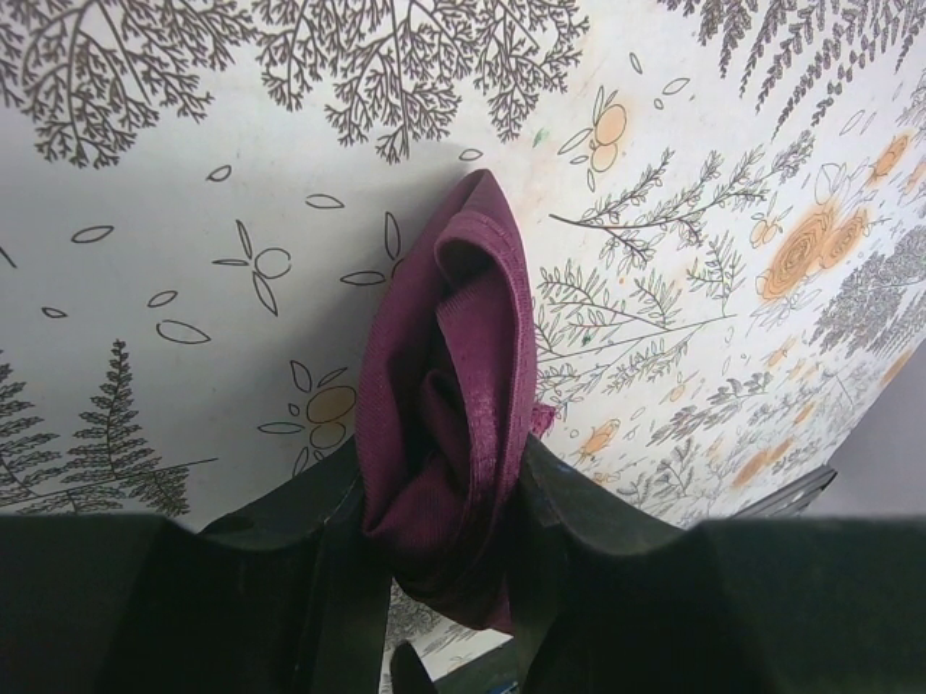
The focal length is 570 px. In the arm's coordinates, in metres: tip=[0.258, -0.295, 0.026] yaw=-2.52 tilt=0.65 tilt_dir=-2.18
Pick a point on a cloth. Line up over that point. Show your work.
Cloth: pixel (449, 375)
Spot straight below the gripper: (427, 401)
Error right in the picture ≈ -0.011 m, after correcting for the viewing angle (in raw pixels, the point is right of the landing spot)
Error up in the picture ≈ 0.034 m
Picture right, in the arm's axes = (cos(yaw), sin(yaw)) = (cos(-2.52), sin(-2.52)) = (-0.813, -0.582)
Picture up, in the arm's axes = (-sin(yaw), cos(yaw)) = (0.582, -0.813)
Move = error right × picture right + error up × picture up = -0.011 × (-0.813, -0.582) + 0.034 × (0.582, -0.813) = (0.029, -0.021) m
New position = tip + move = (0.258, -0.295) + (0.029, -0.021) = (0.287, -0.316) m
Distance to move = √(0.029² + (-0.021)²) = 0.036 m
Already lined up (within 0.02 m)? 0.036 ≥ 0.02, so no
